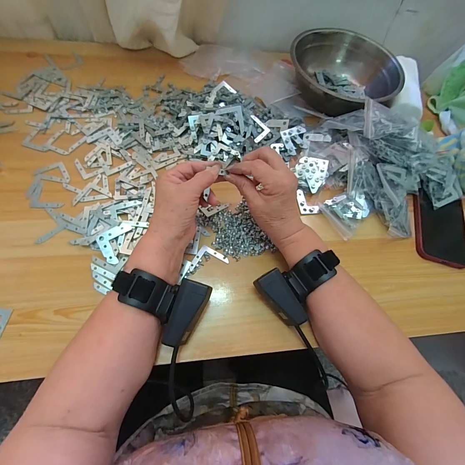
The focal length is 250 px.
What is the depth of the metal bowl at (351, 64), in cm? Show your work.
Opposite edges: (294, 72), (404, 72)
Physical size ≈ 20.8 cm
Size in pixels = 404 - 294 = 110 px
Depth = focal length × physical size / size in pixels = 250 × 20.8 / 110 = 47.3 cm
